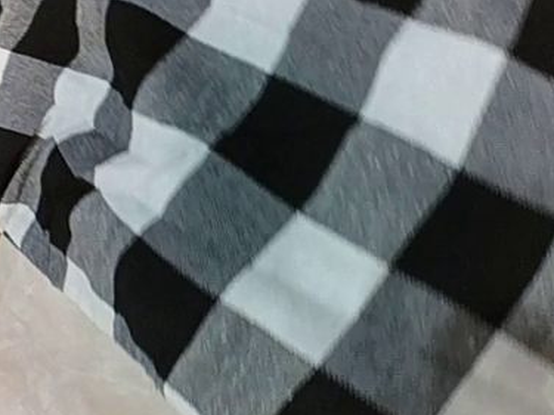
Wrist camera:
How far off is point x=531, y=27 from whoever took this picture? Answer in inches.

5.6 inches.

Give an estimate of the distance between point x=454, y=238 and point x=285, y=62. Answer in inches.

3.3 inches.

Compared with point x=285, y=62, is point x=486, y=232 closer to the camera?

Yes.

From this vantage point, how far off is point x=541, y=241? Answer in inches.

5.2 inches.

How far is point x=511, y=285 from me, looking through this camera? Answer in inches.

5.3 inches.

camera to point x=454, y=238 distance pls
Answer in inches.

5.7 inches.

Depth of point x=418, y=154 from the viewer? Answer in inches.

6.0 inches.

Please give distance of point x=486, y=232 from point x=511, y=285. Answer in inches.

0.7 inches.

